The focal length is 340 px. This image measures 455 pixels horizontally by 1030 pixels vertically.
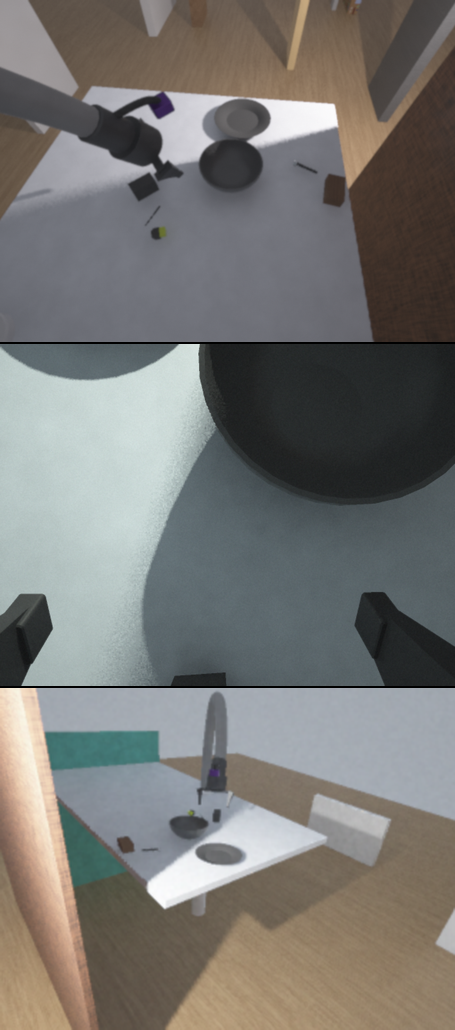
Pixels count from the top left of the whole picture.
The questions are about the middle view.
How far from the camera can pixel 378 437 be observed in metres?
0.22

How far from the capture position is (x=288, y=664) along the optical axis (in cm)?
20.5

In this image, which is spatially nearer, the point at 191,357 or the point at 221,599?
the point at 221,599

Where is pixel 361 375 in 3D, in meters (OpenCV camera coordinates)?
(0.090, -0.093, 0.228)

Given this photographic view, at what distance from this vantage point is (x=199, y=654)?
20.5cm

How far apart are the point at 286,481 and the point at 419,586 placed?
4.34 inches

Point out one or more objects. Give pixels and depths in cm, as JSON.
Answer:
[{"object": "bowl", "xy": [335, 415], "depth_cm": 22.5}]

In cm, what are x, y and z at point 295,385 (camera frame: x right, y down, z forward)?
(4.5, -8.6, 22.7)

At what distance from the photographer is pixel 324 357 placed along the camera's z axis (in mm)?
230

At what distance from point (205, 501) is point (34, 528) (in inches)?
4.29

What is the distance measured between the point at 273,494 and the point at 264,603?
69 millimetres

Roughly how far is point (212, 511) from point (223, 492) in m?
0.01

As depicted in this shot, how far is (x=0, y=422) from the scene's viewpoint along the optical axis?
0.22 metres

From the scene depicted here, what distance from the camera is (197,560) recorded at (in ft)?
0.70

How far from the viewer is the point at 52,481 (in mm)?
218

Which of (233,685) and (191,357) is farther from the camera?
(191,357)

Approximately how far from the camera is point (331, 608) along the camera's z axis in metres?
0.21
